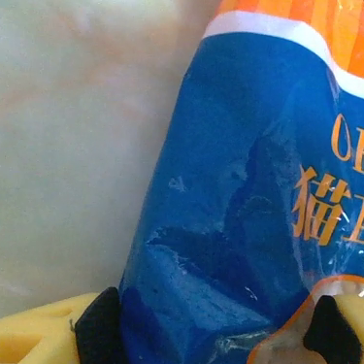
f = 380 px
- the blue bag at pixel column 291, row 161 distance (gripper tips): 38 mm.
